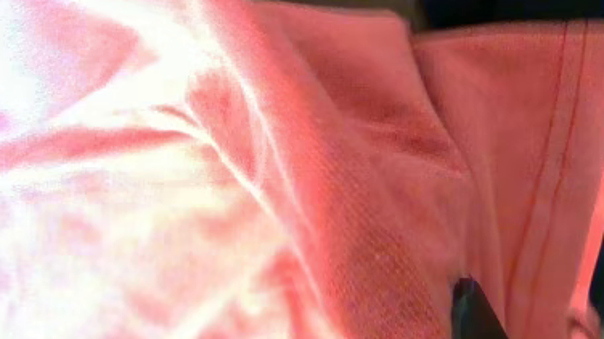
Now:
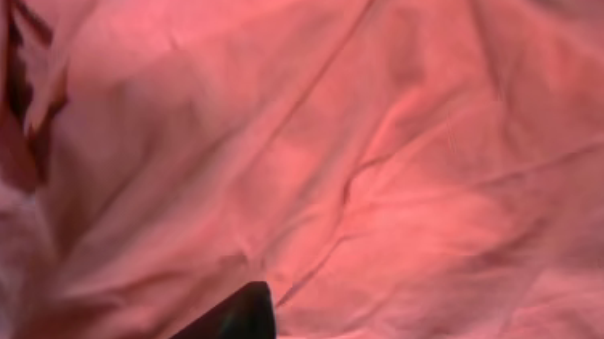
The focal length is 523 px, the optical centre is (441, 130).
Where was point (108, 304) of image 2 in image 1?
out of view
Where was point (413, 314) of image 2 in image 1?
out of view
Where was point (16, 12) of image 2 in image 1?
out of view
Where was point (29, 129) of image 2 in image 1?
out of view
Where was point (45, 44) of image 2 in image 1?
out of view
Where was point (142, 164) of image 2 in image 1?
out of view
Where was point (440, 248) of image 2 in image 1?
out of view
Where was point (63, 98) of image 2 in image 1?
out of view
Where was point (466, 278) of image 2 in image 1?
out of view
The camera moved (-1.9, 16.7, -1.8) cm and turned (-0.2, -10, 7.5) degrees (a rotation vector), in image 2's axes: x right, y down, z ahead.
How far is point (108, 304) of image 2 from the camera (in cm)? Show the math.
Same point in image 1: out of view, so can't triangulate
Depth ≈ 30.7 cm
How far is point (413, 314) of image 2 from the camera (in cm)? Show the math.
Same point in image 1: out of view, so can't triangulate
Depth ≈ 27.4 cm
